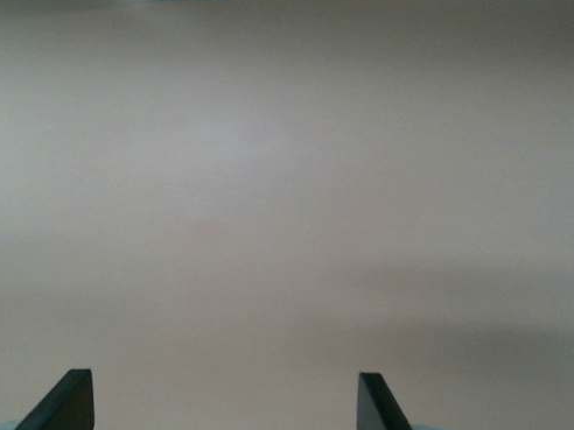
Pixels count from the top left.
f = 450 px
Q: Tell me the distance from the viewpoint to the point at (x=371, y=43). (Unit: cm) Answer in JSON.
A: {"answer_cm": 50}
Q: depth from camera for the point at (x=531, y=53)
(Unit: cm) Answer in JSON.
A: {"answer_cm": 48}
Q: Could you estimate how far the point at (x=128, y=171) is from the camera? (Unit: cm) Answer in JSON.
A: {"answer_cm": 55}
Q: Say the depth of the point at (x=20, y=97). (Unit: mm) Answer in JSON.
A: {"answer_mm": 563}
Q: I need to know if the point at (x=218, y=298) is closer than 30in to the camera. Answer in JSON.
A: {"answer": true}
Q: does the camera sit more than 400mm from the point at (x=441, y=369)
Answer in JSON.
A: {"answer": true}
